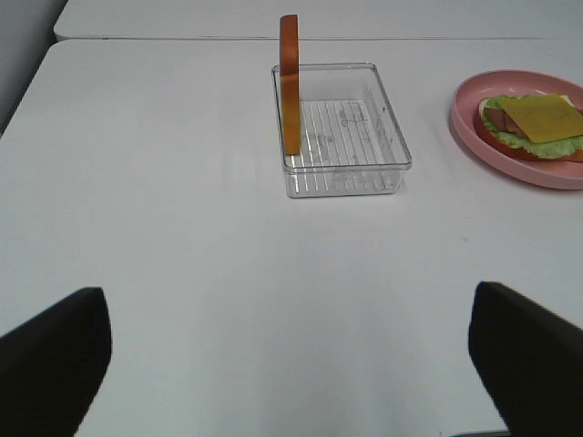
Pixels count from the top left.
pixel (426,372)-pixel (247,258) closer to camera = pixel (426,372)
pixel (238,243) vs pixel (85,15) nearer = pixel (238,243)
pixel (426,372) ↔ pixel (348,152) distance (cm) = 26.2
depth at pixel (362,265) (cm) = 42.5
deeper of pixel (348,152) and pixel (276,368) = pixel (348,152)
